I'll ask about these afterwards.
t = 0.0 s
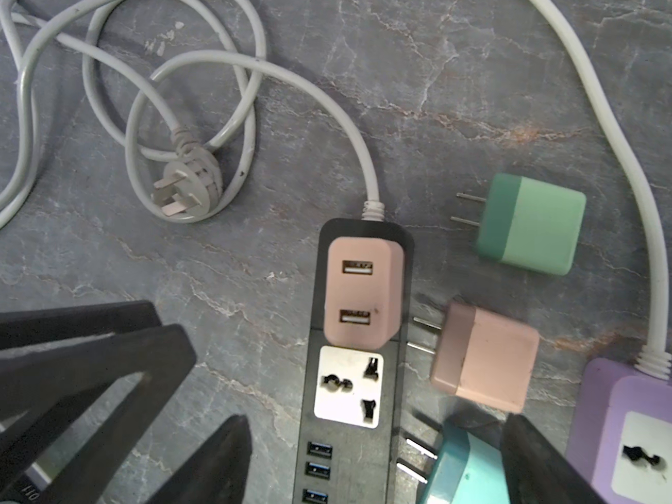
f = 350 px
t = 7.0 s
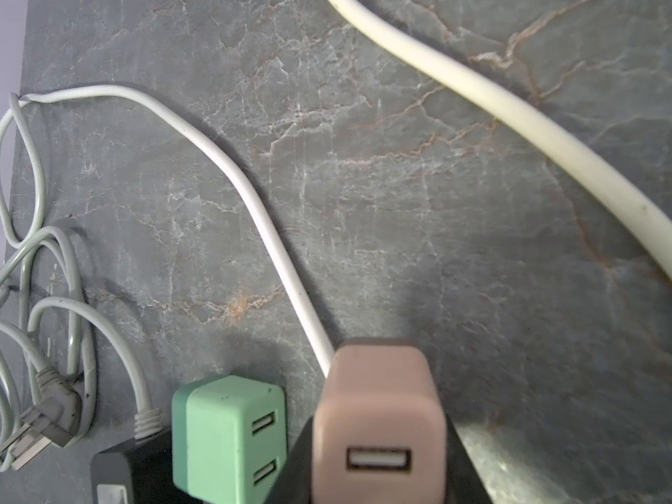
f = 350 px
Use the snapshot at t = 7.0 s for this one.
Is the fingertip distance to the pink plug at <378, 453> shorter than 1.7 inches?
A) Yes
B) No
A) Yes

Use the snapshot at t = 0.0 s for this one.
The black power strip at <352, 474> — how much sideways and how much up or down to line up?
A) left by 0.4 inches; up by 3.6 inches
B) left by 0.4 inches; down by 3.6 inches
B) left by 0.4 inches; down by 3.6 inches

